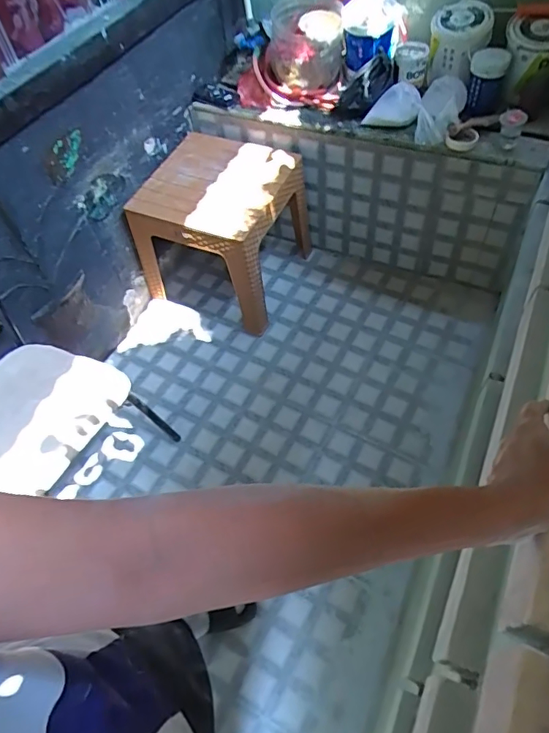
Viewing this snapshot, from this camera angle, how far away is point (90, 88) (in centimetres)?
126.6

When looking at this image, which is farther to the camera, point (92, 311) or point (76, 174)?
point (92, 311)

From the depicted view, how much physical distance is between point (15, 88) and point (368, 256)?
1.336m

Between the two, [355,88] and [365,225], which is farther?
[365,225]

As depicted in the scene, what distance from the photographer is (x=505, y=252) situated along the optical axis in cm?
169.5

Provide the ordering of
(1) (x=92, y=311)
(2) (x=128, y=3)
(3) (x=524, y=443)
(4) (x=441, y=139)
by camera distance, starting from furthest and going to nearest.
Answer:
(1) (x=92, y=311) → (4) (x=441, y=139) → (2) (x=128, y=3) → (3) (x=524, y=443)

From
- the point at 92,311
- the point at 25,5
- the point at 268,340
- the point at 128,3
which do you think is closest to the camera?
the point at 25,5

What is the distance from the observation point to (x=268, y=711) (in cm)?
124.4

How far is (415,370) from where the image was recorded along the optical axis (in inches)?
68.44

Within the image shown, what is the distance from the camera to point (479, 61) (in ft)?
4.657

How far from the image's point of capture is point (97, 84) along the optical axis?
1278 millimetres

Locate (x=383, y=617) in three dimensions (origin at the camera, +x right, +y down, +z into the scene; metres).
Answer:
(0.293, 0.675, 1.340)

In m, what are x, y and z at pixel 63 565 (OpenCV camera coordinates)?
(-0.108, 0.102, 0.255)

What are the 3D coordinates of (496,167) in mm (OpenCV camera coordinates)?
(660, -592, 1473)

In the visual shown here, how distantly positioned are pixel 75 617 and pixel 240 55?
1.851 meters

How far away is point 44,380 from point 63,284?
41.4cm

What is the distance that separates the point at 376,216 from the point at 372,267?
0.812ft

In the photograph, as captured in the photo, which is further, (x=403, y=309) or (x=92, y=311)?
(x=403, y=309)

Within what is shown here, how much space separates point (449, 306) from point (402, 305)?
0.177 metres

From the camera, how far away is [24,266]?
1330 millimetres

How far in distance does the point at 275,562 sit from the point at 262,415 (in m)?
1.392

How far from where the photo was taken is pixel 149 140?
1.603 m

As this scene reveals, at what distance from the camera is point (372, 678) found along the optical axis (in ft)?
4.129
